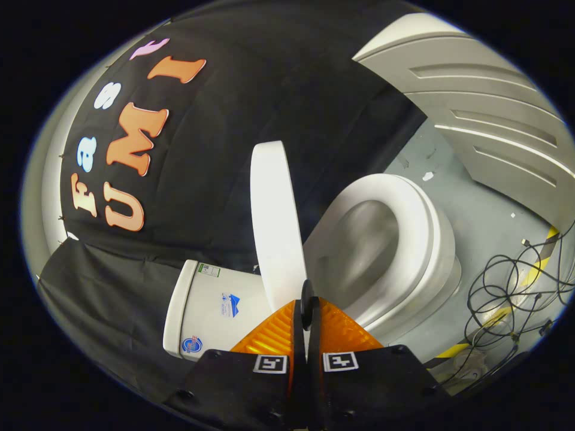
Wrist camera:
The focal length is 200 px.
**Find the distance between the black cloth wall at pixel column 276, row 90 and the camera. No need to be exact. Write numbers in words.**
eighty centimetres

**How far away does the point at column 162, row 246 sit from the point where this was shot? No need to be exact. Write numbers in words.**
one hundred thirty-two centimetres

**What's the distance from my viewpoint to the point at column 183, row 308? No need to be exact. Write numbers in words.**
forty-five centimetres

**Depth of the point at column 191, row 168 from the viewer? No need to be exact. Write numbers in words.**
one hundred centimetres

**Check: the toilet tank at pixel column 210, row 305 nearer than 80 centimetres to camera?**
yes

